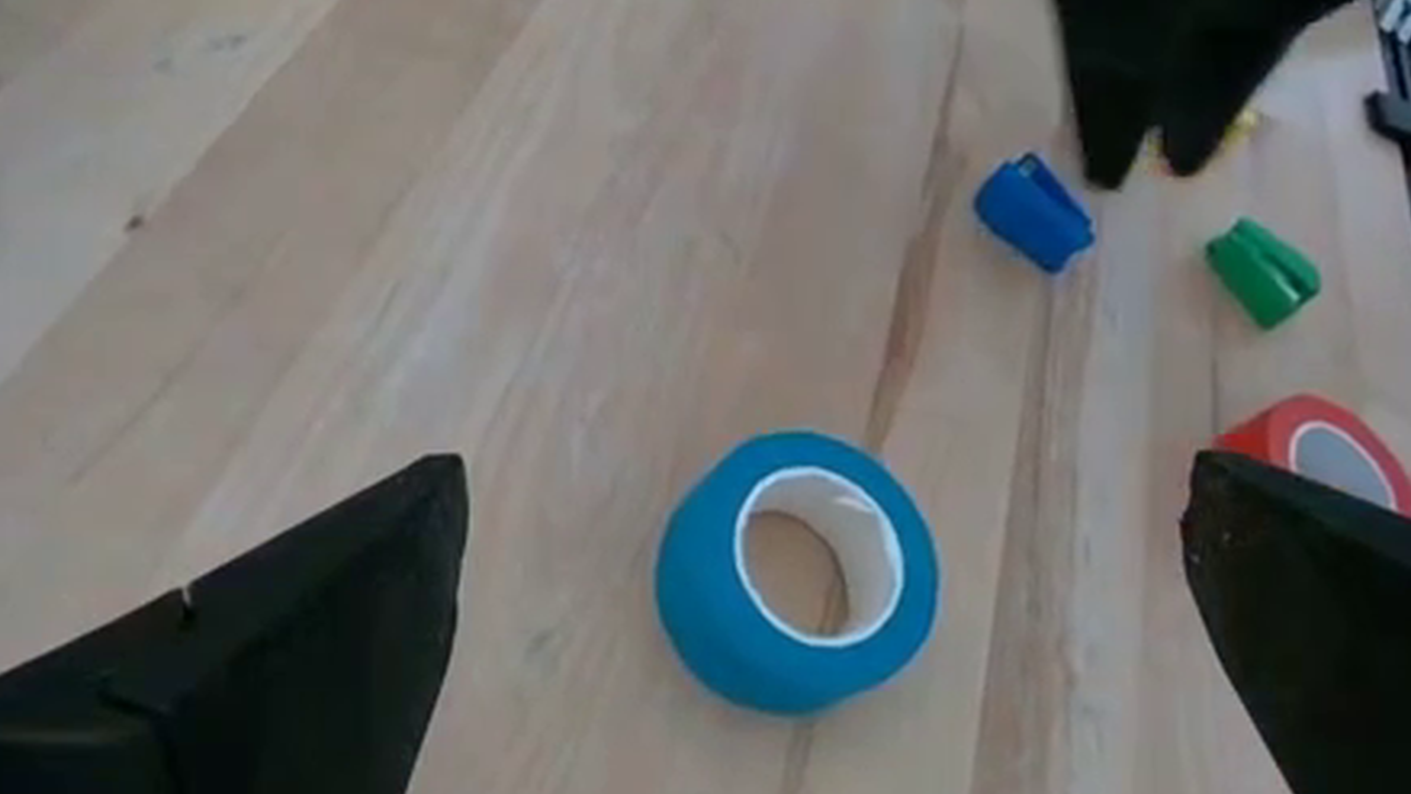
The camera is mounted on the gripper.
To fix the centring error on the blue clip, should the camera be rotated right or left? Right.
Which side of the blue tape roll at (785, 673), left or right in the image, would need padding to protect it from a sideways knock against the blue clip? Right.
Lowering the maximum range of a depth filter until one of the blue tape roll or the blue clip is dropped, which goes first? The blue clip.
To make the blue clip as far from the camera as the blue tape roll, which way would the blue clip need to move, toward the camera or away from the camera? Toward the camera.
